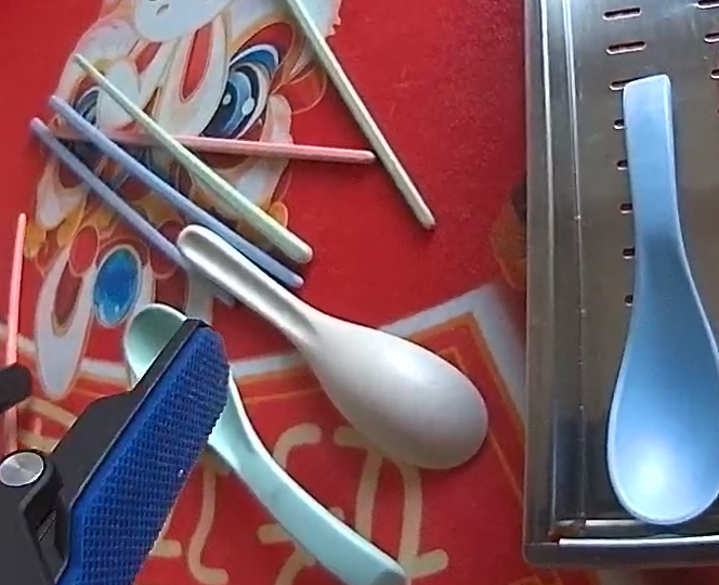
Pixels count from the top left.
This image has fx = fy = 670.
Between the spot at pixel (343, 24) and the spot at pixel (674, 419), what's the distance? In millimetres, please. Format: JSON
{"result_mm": 219}
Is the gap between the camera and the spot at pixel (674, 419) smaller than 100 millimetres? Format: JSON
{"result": false}
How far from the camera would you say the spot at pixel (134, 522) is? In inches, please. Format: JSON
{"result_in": 3.6}
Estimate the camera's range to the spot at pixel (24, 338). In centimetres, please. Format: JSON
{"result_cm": 34.1}
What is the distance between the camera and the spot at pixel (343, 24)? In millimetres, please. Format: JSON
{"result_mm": 287}
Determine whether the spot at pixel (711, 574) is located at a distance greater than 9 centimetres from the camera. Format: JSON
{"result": true}
